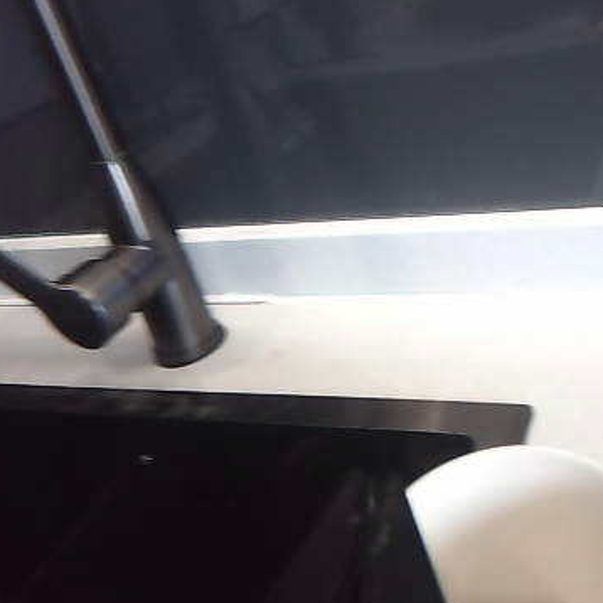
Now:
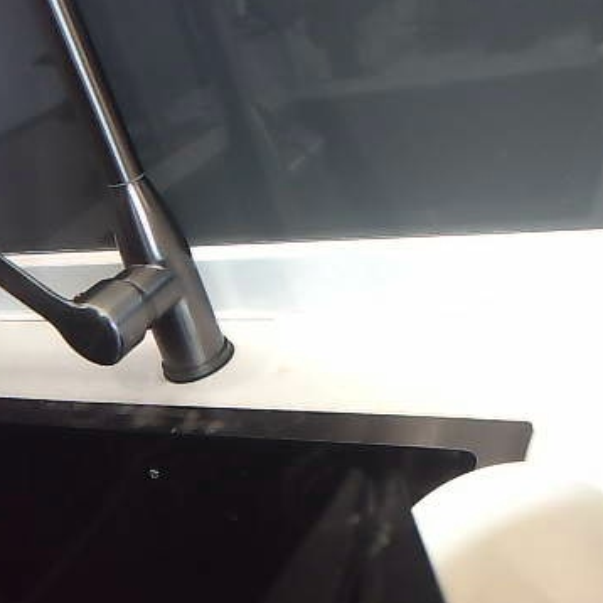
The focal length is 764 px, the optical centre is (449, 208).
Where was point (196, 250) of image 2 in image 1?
[188, 233]
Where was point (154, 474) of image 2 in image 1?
[144, 460]
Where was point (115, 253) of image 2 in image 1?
[104, 236]
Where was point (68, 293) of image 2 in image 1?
[51, 275]
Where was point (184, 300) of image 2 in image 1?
[172, 282]
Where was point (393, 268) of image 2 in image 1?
[389, 251]
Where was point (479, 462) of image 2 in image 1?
[475, 445]
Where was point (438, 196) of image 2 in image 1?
[435, 177]
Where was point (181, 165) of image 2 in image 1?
[171, 146]
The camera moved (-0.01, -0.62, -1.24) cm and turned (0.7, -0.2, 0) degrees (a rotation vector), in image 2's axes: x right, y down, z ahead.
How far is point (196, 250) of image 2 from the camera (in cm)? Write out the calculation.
Same point in image 1: (188, 233)
Lens distortion: small
Without the rotation = (188, 233) rotated by (-0.7, 0.2, 0) degrees = (191, 242)
Shift in y = 242 - 250 = -8 px, too small to triangulate
Depth ~ 58.8 cm
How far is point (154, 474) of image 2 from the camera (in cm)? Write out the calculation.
Same point in image 1: (144, 460)
Lens distortion: small
Without the rotation = (144, 460) rotated by (-0.7, 0.2, 0) degrees = (146, 470)
Shift in x = 146 - 154 = -8 px, too small to triangulate
Depth ~ 45.6 cm
